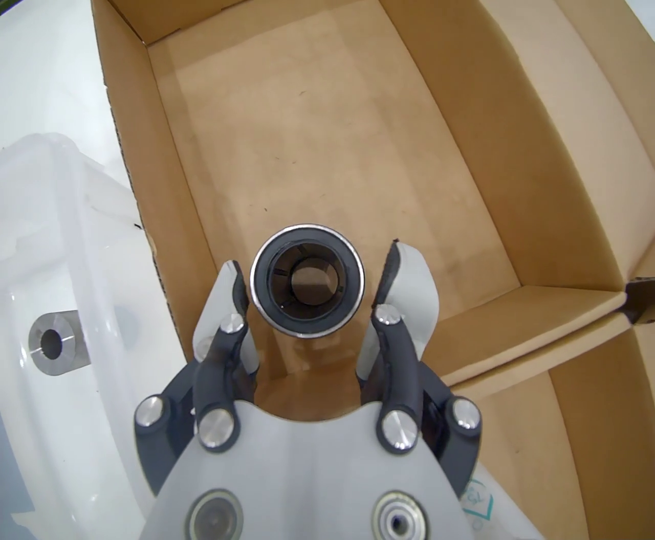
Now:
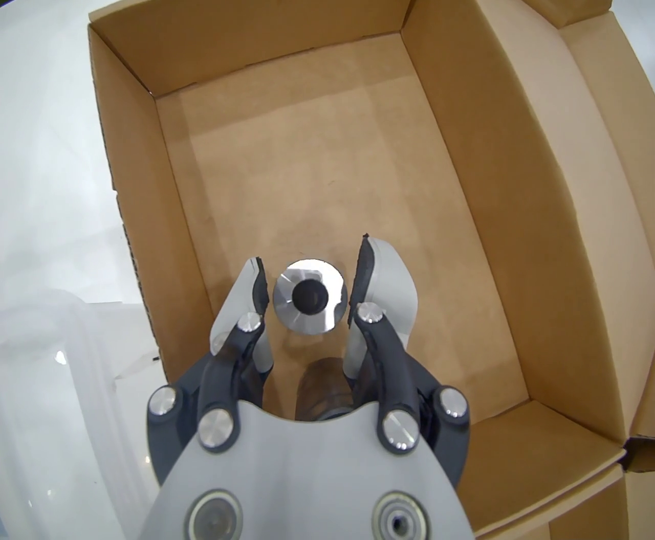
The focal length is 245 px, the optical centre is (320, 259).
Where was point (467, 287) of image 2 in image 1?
[441, 177]
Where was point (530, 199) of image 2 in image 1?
[480, 63]
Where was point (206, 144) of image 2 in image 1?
[190, 77]
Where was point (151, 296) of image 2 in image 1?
[134, 165]
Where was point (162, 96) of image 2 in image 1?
[153, 44]
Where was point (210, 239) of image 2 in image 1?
[196, 155]
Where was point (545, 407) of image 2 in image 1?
[536, 287]
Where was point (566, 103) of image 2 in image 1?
out of view
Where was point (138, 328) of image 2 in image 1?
[137, 241]
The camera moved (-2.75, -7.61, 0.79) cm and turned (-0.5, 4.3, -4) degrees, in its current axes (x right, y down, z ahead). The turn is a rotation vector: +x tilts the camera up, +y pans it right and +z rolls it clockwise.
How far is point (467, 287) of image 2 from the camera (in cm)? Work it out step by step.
In image 1: (441, 177)
Lens distortion: small
With the camera's turn undone = (441, 177) rotated by (0.5, -4.3, 4) degrees = (424, 185)
Disparity in y = 185 - 287 = -102 px
Pixels from centre = 185 - 259 = -74 px
Depth = (focal length * move down - pixels from centre * move ahead) / disparity = (245 * (-7.61) - (-74) * 0.79) / (-102) = (-1864.45 - (-58.46)) / (-102) = -1805.99 / (-102) = 17.7 cm
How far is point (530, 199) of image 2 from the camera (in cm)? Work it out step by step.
In image 1: (480, 63)
Lens distortion: too large to triangulate
Depth by eye: about 13.1 cm
